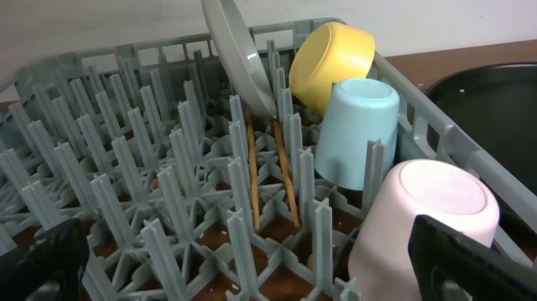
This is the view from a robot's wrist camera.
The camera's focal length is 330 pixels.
The Euclidean distance from the gripper fingertips to the yellow bowl at pixel (335, 54) is 299 millimeters.
The Euclidean distance from the gripper fingertips to the light blue cup at pixel (360, 120) is 203 millimeters.
The Euclidean distance from the gripper fingertips to the pink-white cup at pixel (430, 188) is 130 millimeters.
